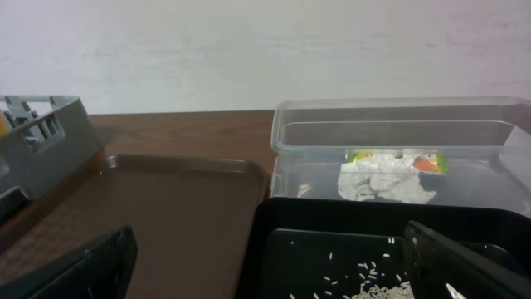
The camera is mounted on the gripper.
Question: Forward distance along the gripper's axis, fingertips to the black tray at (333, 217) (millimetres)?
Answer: about 168 millimetres

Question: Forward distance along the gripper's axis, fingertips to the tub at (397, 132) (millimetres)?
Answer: about 282 millimetres

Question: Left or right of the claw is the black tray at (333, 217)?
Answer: right

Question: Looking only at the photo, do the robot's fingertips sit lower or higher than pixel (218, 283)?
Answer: higher

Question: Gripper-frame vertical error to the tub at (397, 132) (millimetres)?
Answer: 65 millimetres down

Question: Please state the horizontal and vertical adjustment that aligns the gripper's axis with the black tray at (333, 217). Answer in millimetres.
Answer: 76 millimetres to the right, 121 millimetres down

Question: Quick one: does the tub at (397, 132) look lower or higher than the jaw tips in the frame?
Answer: higher

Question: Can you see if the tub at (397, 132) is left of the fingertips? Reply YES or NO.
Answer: NO

